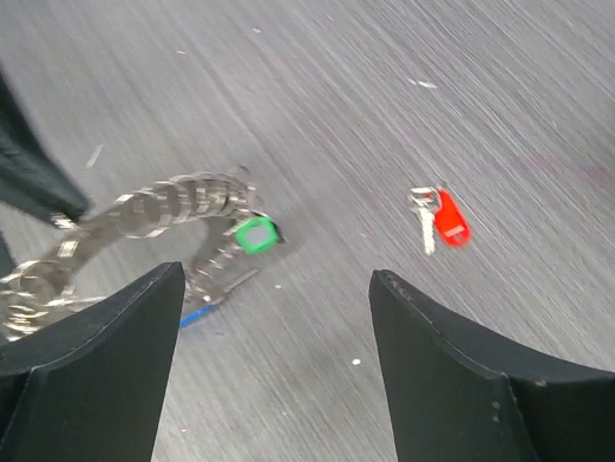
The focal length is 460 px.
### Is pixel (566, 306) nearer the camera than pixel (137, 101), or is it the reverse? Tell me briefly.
The closer one is pixel (566, 306).

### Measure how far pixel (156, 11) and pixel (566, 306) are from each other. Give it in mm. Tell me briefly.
That's roughly 438 millimetres.

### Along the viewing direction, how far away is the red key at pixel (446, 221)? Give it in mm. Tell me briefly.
Roughly 367 millimetres from the viewpoint.

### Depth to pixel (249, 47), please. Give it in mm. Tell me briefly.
I'd estimate 419 millimetres.

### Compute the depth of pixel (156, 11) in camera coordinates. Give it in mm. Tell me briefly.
About 435 millimetres.

